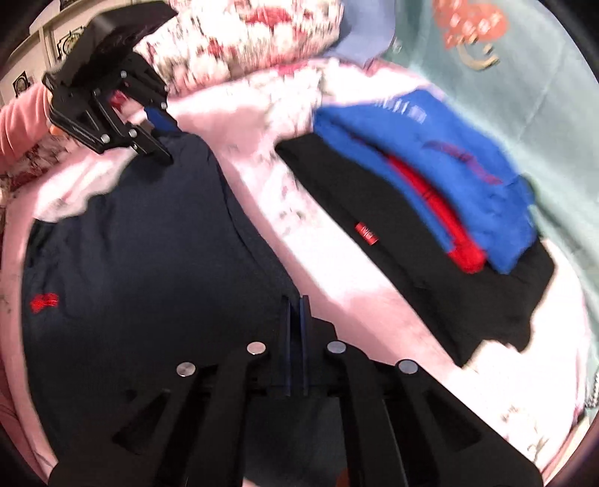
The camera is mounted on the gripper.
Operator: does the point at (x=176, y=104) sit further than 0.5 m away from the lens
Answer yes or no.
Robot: No.
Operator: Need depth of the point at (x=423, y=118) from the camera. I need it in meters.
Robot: 0.168
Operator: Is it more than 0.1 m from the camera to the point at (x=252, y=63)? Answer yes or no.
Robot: Yes.
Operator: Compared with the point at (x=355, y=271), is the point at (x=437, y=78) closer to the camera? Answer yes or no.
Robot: No.
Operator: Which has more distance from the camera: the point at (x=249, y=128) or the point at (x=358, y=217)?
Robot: point at (x=249, y=128)
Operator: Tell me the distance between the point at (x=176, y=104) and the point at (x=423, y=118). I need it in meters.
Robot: 0.350
